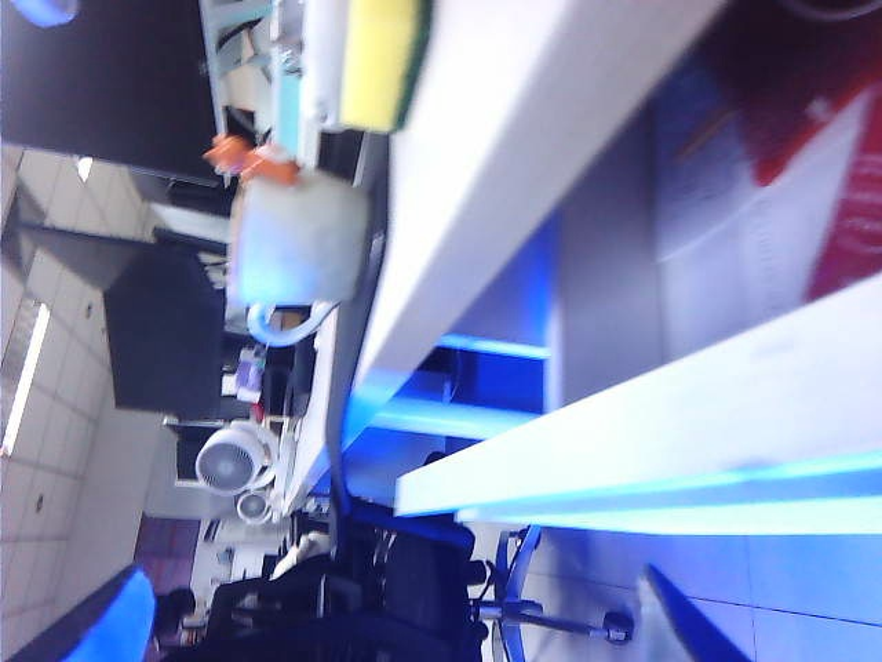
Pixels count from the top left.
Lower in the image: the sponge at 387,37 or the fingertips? The fingertips.
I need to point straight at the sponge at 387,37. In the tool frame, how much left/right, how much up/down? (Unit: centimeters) Left by 2.0cm, then up by 4.9cm.
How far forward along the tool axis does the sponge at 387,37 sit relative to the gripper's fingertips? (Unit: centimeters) Around 21.2cm.
